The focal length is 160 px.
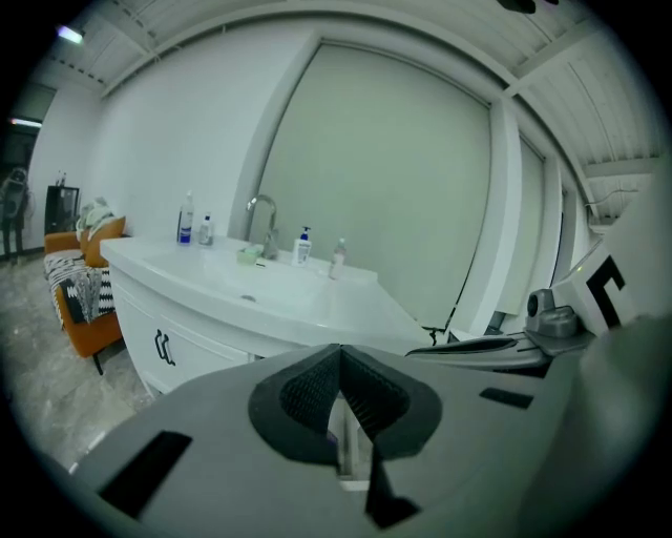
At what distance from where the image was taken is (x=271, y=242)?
62.6cm

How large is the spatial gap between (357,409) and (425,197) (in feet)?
3.588

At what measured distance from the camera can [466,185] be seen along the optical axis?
864 millimetres

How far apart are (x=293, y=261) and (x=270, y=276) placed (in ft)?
0.363

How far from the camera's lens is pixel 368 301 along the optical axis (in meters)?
0.465

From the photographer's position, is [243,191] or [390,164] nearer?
[243,191]

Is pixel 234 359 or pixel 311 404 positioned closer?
pixel 311 404

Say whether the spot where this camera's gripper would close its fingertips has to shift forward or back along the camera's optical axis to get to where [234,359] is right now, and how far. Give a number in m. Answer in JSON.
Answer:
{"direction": "forward", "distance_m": 0.195}

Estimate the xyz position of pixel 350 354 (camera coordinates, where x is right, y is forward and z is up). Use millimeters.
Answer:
(7, 91, -55)

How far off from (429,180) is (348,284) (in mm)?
850

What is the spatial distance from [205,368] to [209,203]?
759mm

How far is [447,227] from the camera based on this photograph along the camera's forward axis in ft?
3.016

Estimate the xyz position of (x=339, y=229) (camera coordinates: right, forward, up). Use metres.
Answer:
(0.008, 0.891, 0.214)

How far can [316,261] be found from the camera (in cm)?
72.0

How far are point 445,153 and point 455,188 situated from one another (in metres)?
0.248

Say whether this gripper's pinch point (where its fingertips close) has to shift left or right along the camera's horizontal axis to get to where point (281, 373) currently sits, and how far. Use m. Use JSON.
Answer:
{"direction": "left", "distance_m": 0.033}

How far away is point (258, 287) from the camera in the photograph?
57.3 centimetres

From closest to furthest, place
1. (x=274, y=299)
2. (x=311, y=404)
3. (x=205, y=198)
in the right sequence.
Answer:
(x=311, y=404)
(x=274, y=299)
(x=205, y=198)

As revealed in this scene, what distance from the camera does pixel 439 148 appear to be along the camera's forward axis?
80.7 cm

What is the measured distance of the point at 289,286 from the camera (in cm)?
58.5

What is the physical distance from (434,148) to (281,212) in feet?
3.492

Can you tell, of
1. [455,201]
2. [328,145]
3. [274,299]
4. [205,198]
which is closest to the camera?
[274,299]

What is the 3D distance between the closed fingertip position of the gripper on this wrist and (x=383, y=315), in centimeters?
28.7

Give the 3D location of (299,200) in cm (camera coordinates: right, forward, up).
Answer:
(-21.8, 84.8, 37.9)

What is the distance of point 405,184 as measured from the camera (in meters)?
0.854

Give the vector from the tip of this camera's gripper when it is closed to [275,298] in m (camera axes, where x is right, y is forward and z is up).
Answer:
(-0.241, 0.452, -0.066)

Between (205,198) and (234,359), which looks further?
(205,198)
